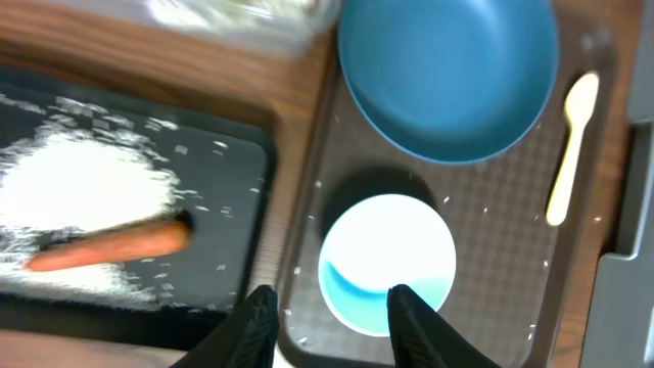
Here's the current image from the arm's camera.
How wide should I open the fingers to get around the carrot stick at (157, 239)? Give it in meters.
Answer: 0.022
